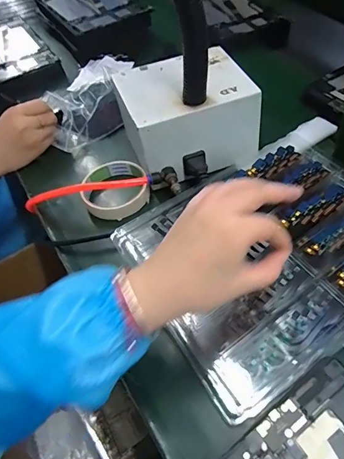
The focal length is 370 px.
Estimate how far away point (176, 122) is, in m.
0.441
